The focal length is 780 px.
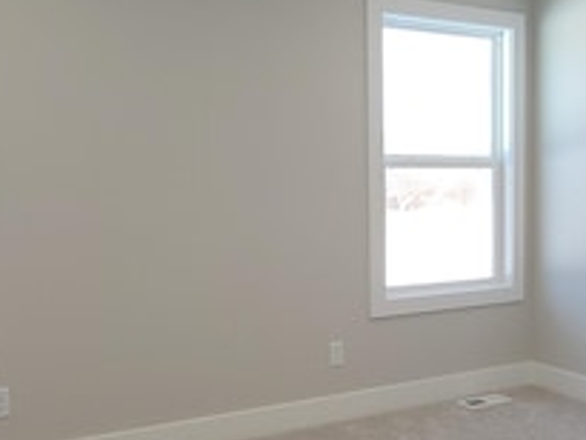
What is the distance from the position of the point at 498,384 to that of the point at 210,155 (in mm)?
2107

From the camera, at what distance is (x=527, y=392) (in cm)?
424

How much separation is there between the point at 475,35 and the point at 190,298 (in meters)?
2.17

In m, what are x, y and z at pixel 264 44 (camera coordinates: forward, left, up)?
(3.68, 0.12, 0.82)

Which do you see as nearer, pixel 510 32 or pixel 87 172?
pixel 87 172

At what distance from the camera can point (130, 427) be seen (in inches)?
137

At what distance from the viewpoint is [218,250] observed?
11.9 feet

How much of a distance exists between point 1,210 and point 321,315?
5.05 feet

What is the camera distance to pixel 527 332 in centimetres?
444

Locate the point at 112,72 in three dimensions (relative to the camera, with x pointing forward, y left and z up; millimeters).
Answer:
(3369, 734, 612)

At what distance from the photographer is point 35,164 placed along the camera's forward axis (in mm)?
3254

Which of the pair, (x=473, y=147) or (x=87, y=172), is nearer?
(x=87, y=172)

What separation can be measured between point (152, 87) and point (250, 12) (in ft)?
1.93

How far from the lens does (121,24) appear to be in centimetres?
338

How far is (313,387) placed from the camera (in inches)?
152

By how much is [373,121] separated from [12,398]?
2070 mm

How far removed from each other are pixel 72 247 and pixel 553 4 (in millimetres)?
2790

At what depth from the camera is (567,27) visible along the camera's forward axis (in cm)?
408

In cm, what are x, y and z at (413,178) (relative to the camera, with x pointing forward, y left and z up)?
(420, -67, 22)

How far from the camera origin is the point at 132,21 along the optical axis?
3.40m
